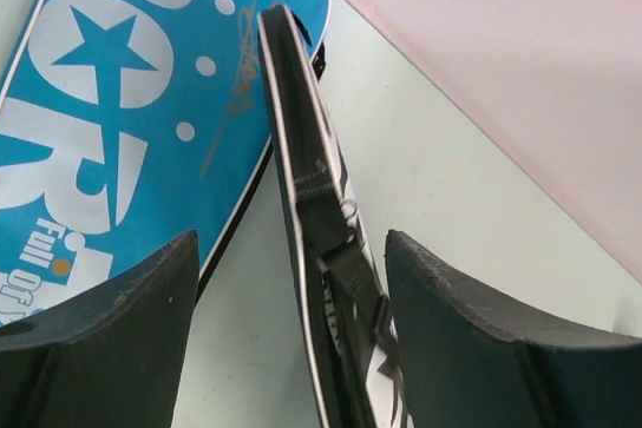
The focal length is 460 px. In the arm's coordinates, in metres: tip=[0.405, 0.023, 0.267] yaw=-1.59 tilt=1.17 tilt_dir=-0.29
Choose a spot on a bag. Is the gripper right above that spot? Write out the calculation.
Bag: at (124, 137)
Spot straight below the gripper: (129, 262)
Offset right in the image ≈ -0.015 m
Offset up in the image ≈ 0.092 m
Image right, in the arm's axes = (cos(yaw), sin(yaw)) = (cos(-1.59), sin(-1.59)) = (-0.019, -1.000)
Image up, in the arm's axes = (-sin(yaw), cos(yaw)) = (1.000, -0.019)
Move = offset right * image right + offset up * image up = -0.015 * (-0.019, -1.000) + 0.092 * (1.000, -0.019) = (0.092, 0.013) m
New position = tip + move = (0.405, 0.023) + (0.092, 0.013) = (0.497, 0.036) m
Distance to move = sqrt(0.092^2 + 0.013^2) = 0.093 m
Lined up (within 0.02 m)? 0.093 >= 0.02, so no
